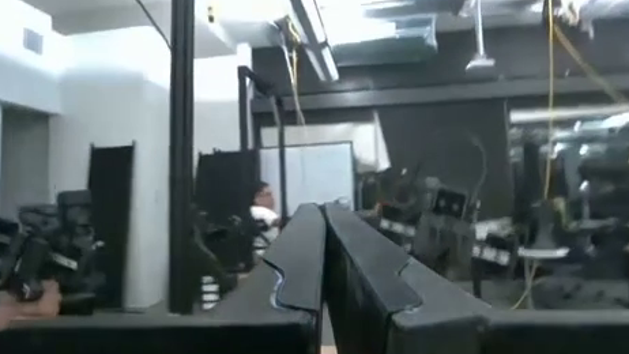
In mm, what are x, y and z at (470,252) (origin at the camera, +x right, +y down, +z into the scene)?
(207, 100, 609)

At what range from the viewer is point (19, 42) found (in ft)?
13.060

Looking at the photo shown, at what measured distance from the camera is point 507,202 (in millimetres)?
3777

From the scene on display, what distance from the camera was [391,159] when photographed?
400.0 centimetres

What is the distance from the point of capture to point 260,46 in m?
4.411

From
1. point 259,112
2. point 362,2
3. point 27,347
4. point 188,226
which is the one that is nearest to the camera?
point 27,347

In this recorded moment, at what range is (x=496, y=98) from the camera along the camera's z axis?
13.158 feet

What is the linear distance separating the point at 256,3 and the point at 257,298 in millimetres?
4029

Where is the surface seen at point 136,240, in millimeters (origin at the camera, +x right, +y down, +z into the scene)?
(-1563, 553, 3862)

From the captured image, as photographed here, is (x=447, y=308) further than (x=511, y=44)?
No

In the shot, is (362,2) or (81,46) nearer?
(362,2)

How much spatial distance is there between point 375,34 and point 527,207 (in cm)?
204.0

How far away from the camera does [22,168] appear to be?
13.326ft

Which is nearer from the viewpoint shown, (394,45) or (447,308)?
(447,308)

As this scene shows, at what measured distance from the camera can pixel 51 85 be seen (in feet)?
14.186

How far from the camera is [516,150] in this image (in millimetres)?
3873

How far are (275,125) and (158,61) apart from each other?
1.424m

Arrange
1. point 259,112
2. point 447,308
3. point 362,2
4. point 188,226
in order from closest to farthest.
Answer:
point 447,308
point 188,226
point 362,2
point 259,112

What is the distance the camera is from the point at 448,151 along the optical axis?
3.946 metres

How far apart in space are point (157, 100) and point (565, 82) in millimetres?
3821

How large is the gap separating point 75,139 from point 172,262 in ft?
13.538

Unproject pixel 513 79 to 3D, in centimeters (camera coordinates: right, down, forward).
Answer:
(179.7, -88.3, 403.4)

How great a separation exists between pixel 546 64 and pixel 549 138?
2.313 ft
